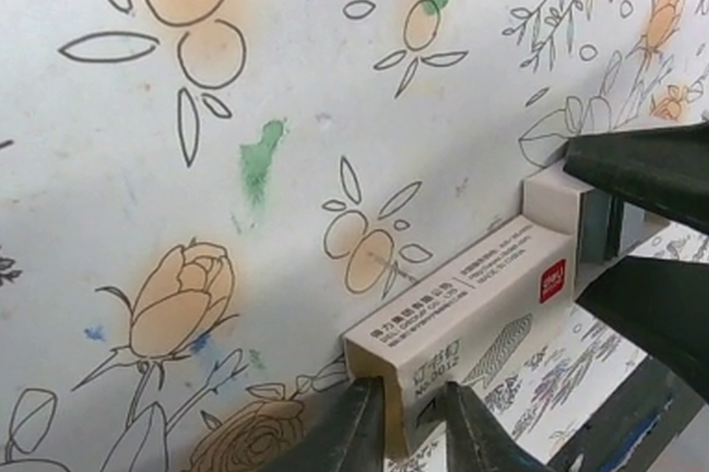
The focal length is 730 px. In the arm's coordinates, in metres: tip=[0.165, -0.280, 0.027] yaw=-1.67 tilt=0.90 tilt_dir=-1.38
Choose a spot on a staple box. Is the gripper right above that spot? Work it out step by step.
Staple box: pixel (491, 308)
Going straight down, the gripper lands at: (413, 397)
Gap right in the image: about 0.016 m
Gap up in the image: about 0.017 m
Image right, in the arm's axes = (cos(yaw), sin(yaw)) = (cos(-1.67), sin(-1.67)) = (-0.099, -0.995)
Image up, in the arm's axes = (-sin(yaw), cos(yaw)) = (0.995, -0.099)
Move = gap right * image right + gap up * image up = 0.016 * (-0.099, -0.995) + 0.017 * (0.995, -0.099) = (0.015, -0.018) m
Target = tip + move = (0.165, -0.280) + (0.015, -0.018) = (0.180, -0.298) m
Length of the move = sqrt(0.015^2 + (-0.018)^2) = 0.023 m
Lined up (within 0.02 m)? 0.023 >= 0.02, so no
